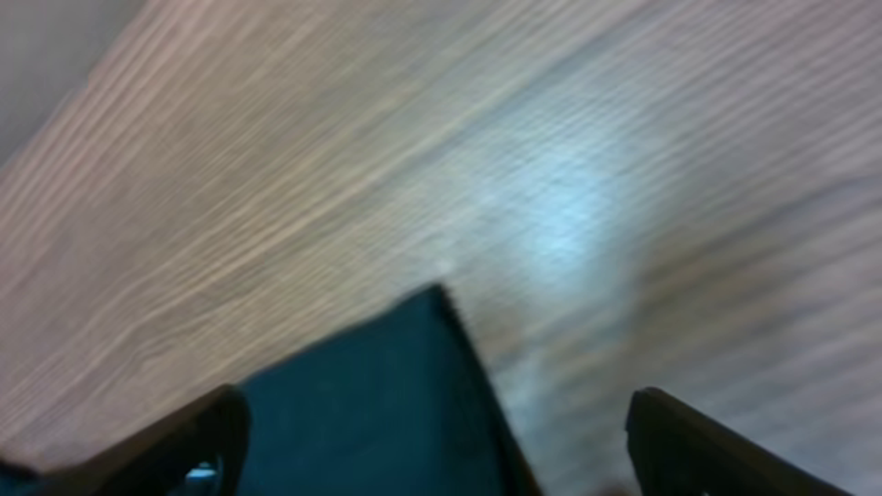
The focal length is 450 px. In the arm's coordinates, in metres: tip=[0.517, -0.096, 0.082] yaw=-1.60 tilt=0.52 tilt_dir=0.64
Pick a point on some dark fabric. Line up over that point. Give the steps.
Dark fabric: pixel (381, 422)
Where the gripper would land: (513, 329)
Offset right in the image ~ -0.060 m
Offset up in the image ~ -0.047 m
Image right, in the arm's axes = (cos(yaw), sin(yaw)) = (cos(-1.60), sin(-1.60)) = (-0.029, -1.000)
Image up, in the arm's axes = (-sin(yaw), cos(yaw)) = (1.000, -0.029)
Move = offset right * image right + offset up * image up = -0.060 * (-0.029, -1.000) + (-0.047) * (1.000, -0.029) = (-0.045, 0.061) m
Target = tip + move = (0.517, -0.096) + (-0.045, 0.061) = (0.472, -0.035) m
Distance to move = sqrt((-0.045)**2 + 0.061**2) = 0.076 m
Lined up to begin with (within 0.02 m)? 0.076 >= 0.02, so no
